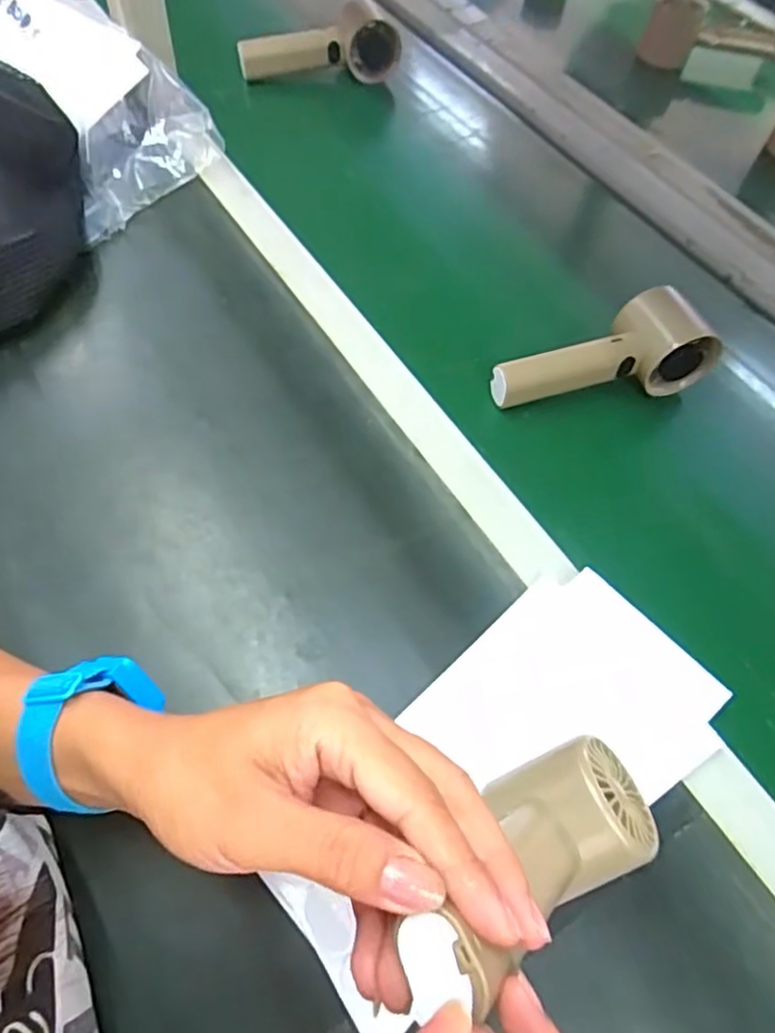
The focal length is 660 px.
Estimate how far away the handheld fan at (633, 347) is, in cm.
47.4
